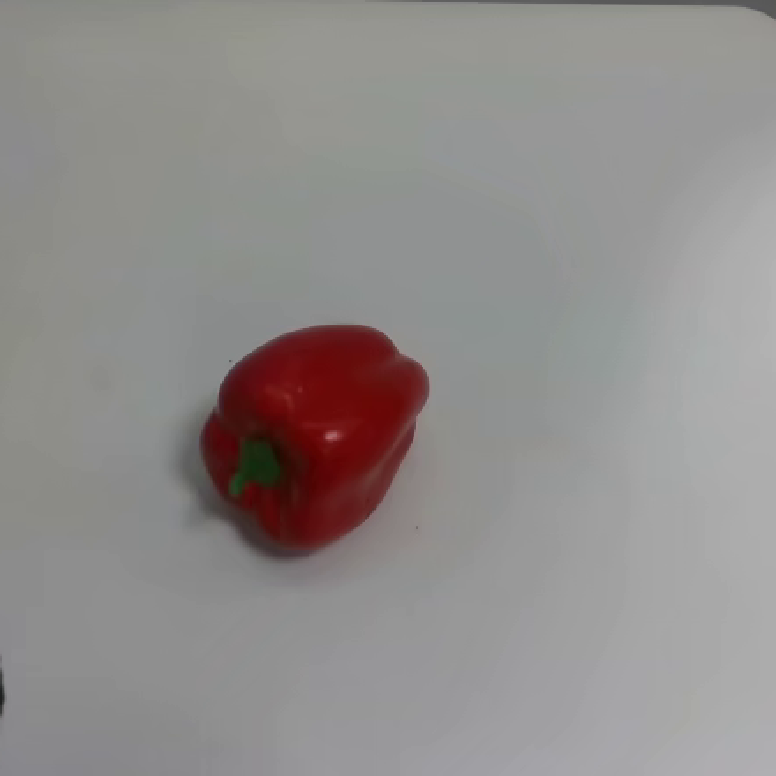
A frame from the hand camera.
Is the gripper to the left of the red bell pepper at (314, 434) in the image? (Y/N) N
If I'm looking through this camera, how far away is the red bell pepper at (314, 434)? 371 mm
